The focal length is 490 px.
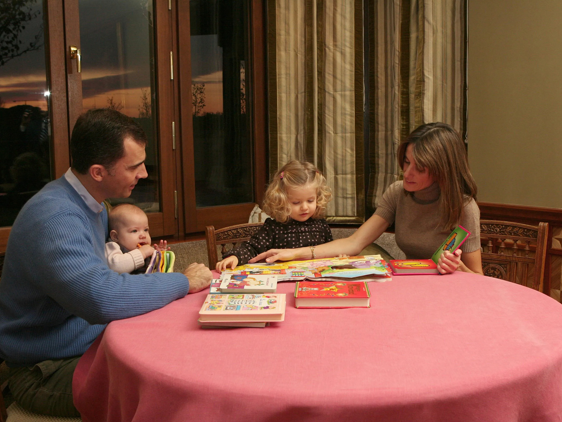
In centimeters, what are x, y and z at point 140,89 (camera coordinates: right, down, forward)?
(-80, -69, 284)

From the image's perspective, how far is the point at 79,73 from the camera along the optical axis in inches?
101

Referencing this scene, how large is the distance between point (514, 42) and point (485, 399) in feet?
7.56

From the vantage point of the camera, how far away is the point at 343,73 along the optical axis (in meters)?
3.04

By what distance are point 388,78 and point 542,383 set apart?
237cm

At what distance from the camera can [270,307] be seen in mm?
1252

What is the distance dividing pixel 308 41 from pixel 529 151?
4.77ft

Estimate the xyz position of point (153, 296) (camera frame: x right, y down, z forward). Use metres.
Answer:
(-0.36, 0.24, 1.40)

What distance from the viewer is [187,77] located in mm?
2945

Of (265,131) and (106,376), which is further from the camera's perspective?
(265,131)

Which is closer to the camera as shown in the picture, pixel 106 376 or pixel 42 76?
pixel 106 376

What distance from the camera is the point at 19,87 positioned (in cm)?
243

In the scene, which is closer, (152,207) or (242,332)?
(242,332)

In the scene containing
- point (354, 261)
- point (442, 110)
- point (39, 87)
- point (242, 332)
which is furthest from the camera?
point (442, 110)

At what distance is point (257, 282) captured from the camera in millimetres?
1548

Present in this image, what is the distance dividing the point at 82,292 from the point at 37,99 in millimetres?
1538

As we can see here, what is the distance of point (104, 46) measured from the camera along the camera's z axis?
2.70 m

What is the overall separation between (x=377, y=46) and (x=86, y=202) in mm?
2113

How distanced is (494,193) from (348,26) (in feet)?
4.36

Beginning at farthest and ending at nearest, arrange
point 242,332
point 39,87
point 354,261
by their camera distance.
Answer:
point 39,87, point 354,261, point 242,332

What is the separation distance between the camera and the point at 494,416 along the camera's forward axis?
91 centimetres

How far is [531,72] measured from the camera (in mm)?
2583

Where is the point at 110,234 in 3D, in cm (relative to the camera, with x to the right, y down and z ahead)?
(-74, 10, 216)
